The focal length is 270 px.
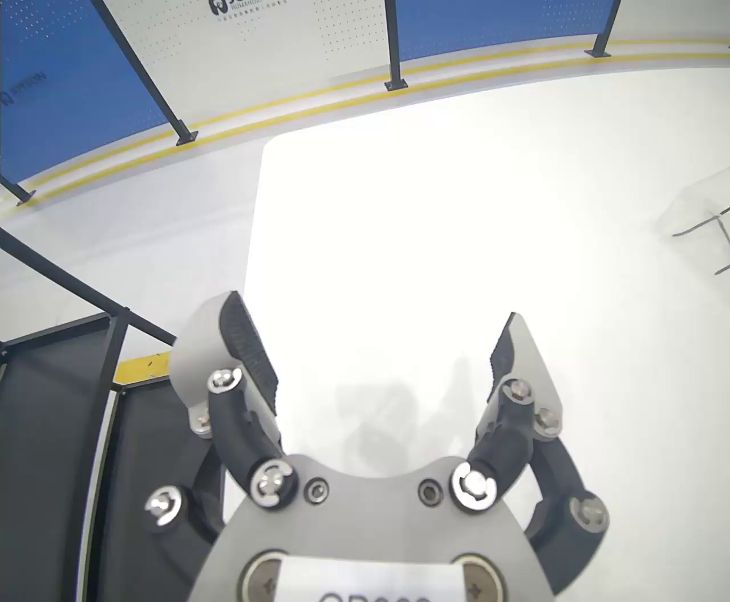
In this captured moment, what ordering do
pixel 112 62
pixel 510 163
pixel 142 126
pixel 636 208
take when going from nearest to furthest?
1. pixel 636 208
2. pixel 510 163
3. pixel 112 62
4. pixel 142 126

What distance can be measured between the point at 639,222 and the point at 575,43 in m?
2.635

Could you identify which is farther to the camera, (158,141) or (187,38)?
(158,141)

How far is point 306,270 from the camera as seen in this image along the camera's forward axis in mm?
247

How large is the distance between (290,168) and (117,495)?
2.888 ft

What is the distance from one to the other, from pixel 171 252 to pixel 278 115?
1182 millimetres

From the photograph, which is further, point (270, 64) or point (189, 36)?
point (270, 64)

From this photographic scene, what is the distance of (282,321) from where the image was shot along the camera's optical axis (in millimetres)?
222

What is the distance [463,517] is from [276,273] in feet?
0.768

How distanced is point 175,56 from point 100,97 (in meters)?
0.557

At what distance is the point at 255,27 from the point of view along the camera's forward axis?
1.434m

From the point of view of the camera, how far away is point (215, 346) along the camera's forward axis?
3.19 inches

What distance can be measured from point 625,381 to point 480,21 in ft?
7.625

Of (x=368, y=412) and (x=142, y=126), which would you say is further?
(x=142, y=126)

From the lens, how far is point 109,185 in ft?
5.487

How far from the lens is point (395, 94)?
174.2cm

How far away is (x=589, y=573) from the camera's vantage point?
4.71 inches

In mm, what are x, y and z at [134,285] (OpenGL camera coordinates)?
(-1058, 72, -1171)

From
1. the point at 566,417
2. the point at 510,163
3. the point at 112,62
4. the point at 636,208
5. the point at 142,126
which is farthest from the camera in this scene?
the point at 142,126

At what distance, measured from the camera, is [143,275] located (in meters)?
1.197

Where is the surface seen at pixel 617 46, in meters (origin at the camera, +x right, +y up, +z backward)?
(1.819, 1.886, -1.724)

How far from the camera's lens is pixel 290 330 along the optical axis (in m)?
0.216

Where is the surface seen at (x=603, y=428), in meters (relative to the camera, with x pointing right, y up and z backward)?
(0.138, -0.076, -0.153)
